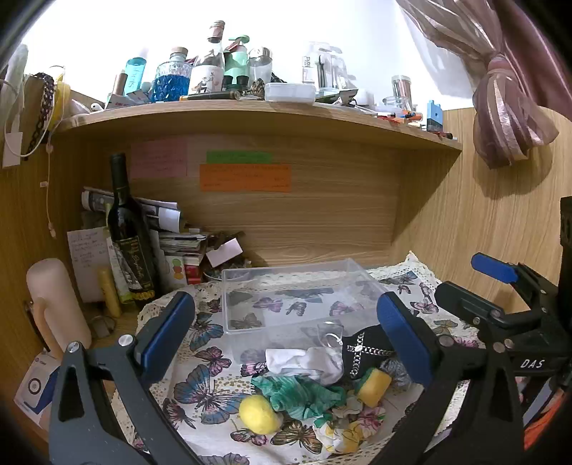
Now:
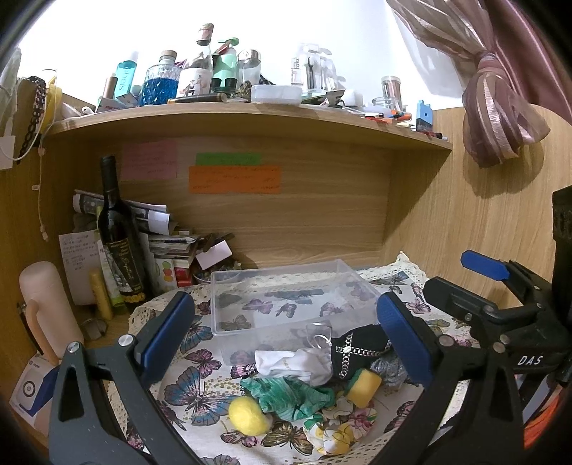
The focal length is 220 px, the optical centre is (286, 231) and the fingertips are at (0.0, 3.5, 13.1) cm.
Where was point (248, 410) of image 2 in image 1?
[259, 409]
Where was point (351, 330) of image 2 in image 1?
[363, 329]
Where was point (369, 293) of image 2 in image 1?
[379, 293]
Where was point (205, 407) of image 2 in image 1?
[215, 405]
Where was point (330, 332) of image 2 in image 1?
[341, 331]
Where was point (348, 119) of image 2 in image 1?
[361, 118]
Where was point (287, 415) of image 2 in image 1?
[297, 414]
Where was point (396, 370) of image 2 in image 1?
[405, 370]
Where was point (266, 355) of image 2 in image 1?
[277, 353]
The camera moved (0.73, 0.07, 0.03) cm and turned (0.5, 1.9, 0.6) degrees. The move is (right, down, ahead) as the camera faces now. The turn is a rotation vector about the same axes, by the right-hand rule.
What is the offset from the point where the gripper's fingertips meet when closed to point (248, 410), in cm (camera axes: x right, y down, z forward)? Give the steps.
In image 1: (259, 409)
Lens distortion: too large to triangulate
Estimated depth ≈ 15.8 cm
Right of the camera ≈ -3.7 cm
Down from the camera ≈ 17.4 cm
From the fingertips = (right, down, depth) - fingertips = (-3.7, 17.4, 15.8) - (0.0, 3.5, 13.1) = (-3.7, 13.9, 2.7) cm
Is that point where the fingertips would close? no
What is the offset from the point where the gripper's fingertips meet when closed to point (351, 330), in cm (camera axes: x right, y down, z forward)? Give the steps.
In image 1: (363, 329)
Lens distortion: too large to triangulate
Estimated depth ≈ 22.9 cm
Right of the camera ≈ 7.6 cm
Down from the camera ≈ 11.5 cm
From the fingertips = (right, down, depth) - fingertips = (7.6, 11.5, 22.9) - (0.0, 3.5, 13.1) = (7.6, 8.0, 9.8) cm
Is that point where the fingertips would close? no
